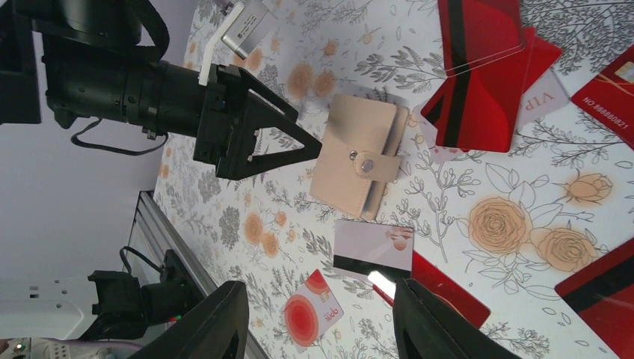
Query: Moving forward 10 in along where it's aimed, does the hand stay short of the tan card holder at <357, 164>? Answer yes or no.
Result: No
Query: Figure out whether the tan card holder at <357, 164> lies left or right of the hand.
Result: Right
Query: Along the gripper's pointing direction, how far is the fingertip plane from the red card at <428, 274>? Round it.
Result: 13 cm
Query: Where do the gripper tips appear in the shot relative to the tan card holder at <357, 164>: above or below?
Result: Below
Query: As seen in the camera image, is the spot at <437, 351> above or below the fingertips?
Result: Below
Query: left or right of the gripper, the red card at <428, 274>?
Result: Right
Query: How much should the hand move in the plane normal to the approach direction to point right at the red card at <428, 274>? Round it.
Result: Right by 8 cm, down by 11 cm
